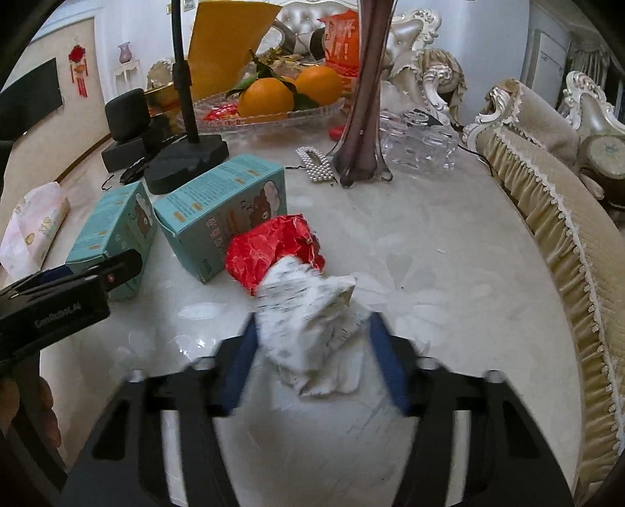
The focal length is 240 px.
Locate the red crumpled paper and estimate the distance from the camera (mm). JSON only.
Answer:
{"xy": [269, 249], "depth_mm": 127}

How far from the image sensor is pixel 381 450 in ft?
0.288

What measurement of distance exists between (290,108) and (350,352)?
0.295 meters

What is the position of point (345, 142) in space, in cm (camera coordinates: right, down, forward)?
(2.9, -11.8, 22.7)

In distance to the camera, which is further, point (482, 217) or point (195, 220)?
point (482, 217)

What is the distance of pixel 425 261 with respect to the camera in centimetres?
17.0

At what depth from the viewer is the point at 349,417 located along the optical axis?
0.101m

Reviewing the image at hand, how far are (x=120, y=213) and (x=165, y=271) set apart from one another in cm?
5.8

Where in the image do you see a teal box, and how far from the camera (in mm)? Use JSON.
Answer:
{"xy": [218, 211], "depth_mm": 135}

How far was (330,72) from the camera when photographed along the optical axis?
0.893 feet

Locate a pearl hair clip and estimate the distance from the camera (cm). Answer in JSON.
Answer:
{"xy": [317, 166], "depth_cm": 23.9}

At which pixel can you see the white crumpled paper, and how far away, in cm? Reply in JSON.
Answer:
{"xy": [309, 323], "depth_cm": 10.1}

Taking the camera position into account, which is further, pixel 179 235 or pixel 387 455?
pixel 179 235

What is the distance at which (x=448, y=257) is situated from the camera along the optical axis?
0.567 ft

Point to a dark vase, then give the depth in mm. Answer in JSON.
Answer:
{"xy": [363, 117], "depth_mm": 205}

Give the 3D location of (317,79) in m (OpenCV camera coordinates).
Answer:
(0.002, -0.249, 0.270)

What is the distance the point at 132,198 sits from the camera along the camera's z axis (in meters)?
0.143

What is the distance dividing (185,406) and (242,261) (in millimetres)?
88

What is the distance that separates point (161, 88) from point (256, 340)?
1.471 ft

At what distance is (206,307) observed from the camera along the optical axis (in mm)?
141

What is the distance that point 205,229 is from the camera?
134 millimetres

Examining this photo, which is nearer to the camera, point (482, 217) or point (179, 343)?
point (179, 343)
